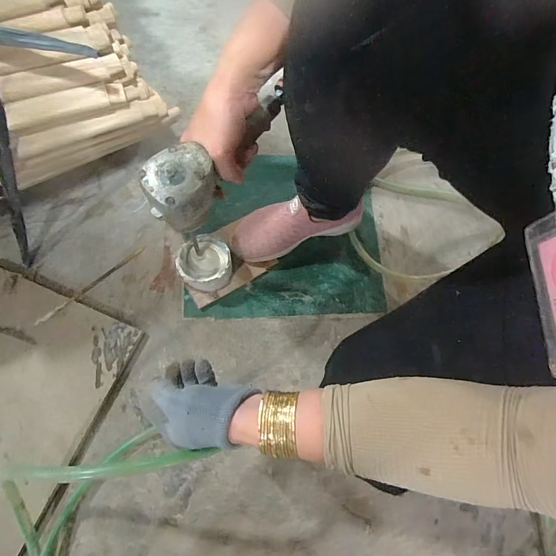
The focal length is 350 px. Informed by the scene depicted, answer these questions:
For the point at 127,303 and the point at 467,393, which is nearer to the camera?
the point at 467,393

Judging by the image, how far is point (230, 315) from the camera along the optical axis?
0.589m

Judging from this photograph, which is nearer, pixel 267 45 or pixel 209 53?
pixel 267 45

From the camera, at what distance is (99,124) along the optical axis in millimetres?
448

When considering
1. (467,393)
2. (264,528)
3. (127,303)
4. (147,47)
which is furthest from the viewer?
(147,47)

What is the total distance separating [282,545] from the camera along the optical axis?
497 mm

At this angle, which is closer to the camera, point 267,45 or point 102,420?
point 267,45

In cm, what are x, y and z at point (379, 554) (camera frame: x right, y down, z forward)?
(14.6, 39.6, 49.9)

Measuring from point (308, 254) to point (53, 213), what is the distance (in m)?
0.462

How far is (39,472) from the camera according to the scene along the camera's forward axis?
31.3cm

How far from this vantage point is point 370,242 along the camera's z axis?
0.632 metres

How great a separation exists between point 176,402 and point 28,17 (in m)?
0.429

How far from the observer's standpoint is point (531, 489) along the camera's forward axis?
22.0 cm

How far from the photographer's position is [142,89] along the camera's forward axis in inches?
18.32

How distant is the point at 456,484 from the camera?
0.239m

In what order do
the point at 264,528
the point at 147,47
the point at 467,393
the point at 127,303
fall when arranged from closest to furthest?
the point at 467,393 → the point at 264,528 → the point at 127,303 → the point at 147,47

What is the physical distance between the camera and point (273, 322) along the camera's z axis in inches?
23.21

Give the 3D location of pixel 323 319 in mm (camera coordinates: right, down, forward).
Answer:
(77, 70, 594)

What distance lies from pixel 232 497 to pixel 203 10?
0.971 m

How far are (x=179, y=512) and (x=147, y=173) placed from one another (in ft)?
1.553

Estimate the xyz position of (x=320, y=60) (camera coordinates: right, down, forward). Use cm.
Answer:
(4.2, -21.6, 34.5)

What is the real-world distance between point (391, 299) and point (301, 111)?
363 millimetres

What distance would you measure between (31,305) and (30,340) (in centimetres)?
5.6
